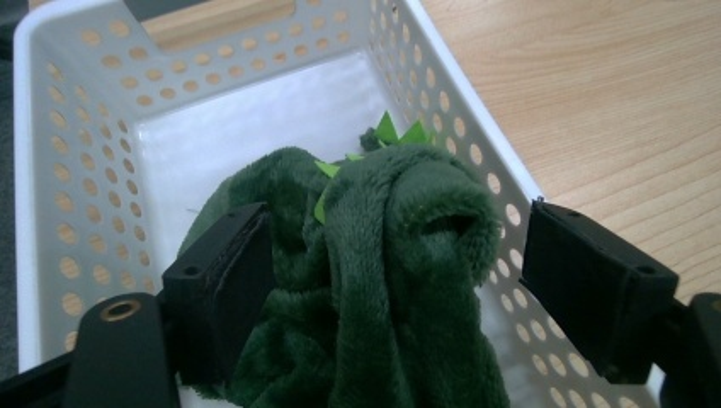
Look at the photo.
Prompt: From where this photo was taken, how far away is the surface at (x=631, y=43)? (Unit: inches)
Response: 9.6 in

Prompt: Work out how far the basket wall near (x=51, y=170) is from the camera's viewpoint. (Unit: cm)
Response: 14.5 cm

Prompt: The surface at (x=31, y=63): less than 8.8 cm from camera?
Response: no

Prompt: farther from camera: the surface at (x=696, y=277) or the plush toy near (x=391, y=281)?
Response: the surface at (x=696, y=277)

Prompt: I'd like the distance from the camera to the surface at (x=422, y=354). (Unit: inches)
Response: 3.7 in

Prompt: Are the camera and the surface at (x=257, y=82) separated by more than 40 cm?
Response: no

